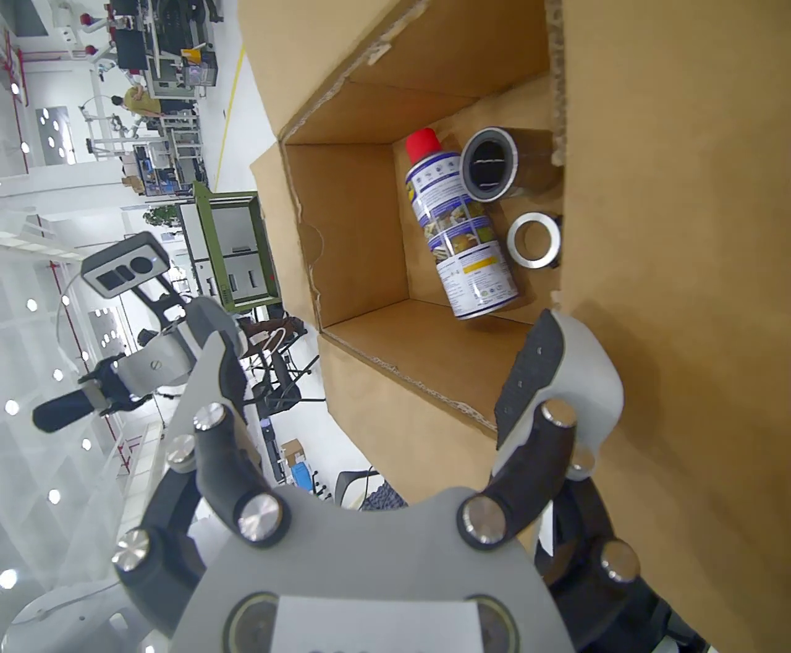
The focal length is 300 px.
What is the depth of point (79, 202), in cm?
408.1
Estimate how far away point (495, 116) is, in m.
0.260
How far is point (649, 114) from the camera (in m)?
0.078
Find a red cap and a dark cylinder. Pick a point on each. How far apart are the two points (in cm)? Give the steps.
Red cap: pixel (424, 145), depth ≈ 27.1 cm
Dark cylinder: pixel (488, 164), depth ≈ 21.9 cm
Difference in the image plane ≈ 6.1 cm
Depth difference = 27.1 - 21.9 = 5.2 cm
Total distance = √(difference in the image plane² + depth difference²) = √(6.1² + 5.2²) = 8.0 cm
